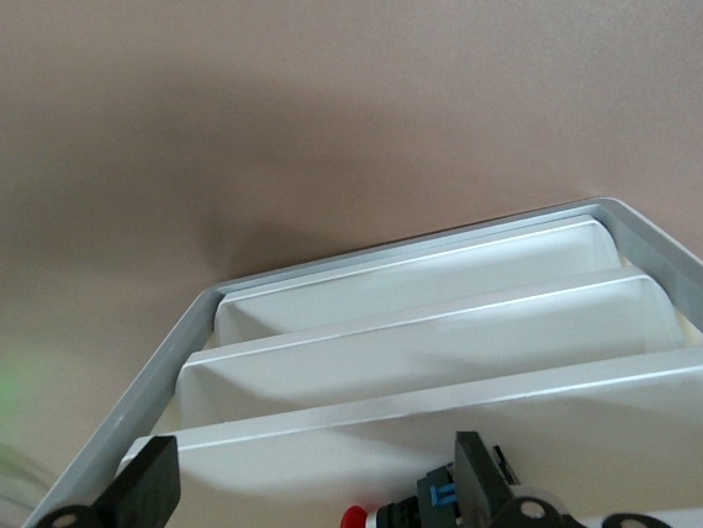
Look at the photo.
Tell me the distance between the spot at 555,421 and the open drawer at 321,487. Roughly is fine. Answer in a sentence.
Answer:
The spot at 555,421 and the open drawer at 321,487 are 10 cm apart.
The spot at 602,28 and the spot at 116,217: distance? Roughly is fine. Answer in a sentence.
Answer:
The segment joining the spot at 602,28 and the spot at 116,217 has a length of 33 cm.
I'd like the distance from the camera to the open drawer at 321,487. Roughly is fine. Answer in a sentence.
Answer:
In this image, the depth of the open drawer at 321,487 is roughly 21 cm.
From the spot at 491,321, how far is the spot at 43,458? Roughly is fine. Reply in plain English.
Answer:
Straight-line distance, the spot at 491,321 to the spot at 43,458: 47 cm.
Now find how far the spot at 281,246 is from the spot at 595,195. Roughly is fine. Answer in a sentence.
Answer:
Measured in 3D, the distance from the spot at 595,195 to the spot at 281,246 is 21 cm.
What is the distance between the camera and the spot at 281,246? Roughly is fine. Answer in a sentence.
Answer:
Seen from the camera, the spot at 281,246 lies at a depth of 33 cm.
How far is the spot at 43,458 from me, looking through this camera? Roughly is fine. Answer in a sentence.
Answer:
Along the camera's viewing axis, the spot at 43,458 is 47 cm out.
depth of the spot at 555,421
Roughly is fine. Answer in a sentence.
Answer:
The distance from the camera to the spot at 555,421 is 18 cm.
